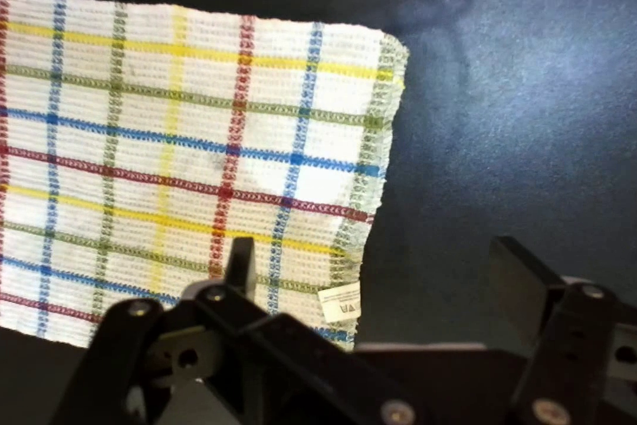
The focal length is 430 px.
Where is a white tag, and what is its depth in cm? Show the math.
Position in the image: (341, 301)
Edge pixels: (321, 309), (360, 299)
Span in the image = √((360 − 321)² + (309 − 299)²) = 40 px
Physical span ≈ 2.7 cm
Depth = focal length × physical span / span in the image = 430 × 2.7 / 40 = 29.0 cm
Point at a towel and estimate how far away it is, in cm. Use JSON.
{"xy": [150, 153], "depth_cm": 29.6}
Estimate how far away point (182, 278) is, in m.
0.31
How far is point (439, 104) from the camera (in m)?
0.26
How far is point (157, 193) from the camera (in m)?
0.30
